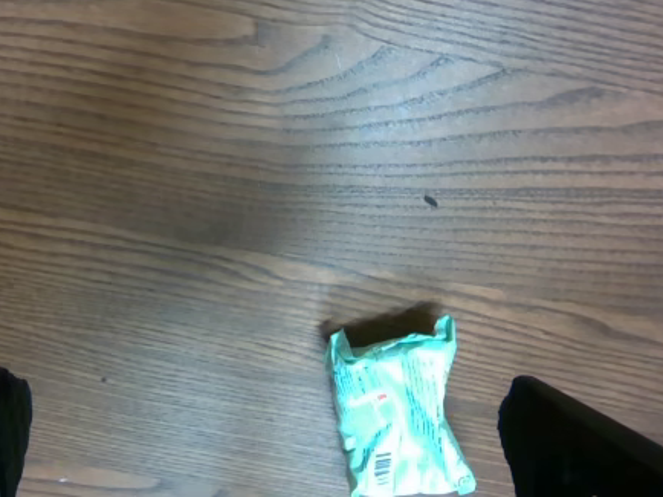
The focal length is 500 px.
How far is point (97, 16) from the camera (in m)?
0.25
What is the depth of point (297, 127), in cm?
26.4
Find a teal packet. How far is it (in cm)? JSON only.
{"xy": [405, 461], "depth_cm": 28.4}
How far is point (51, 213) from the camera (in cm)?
27.7
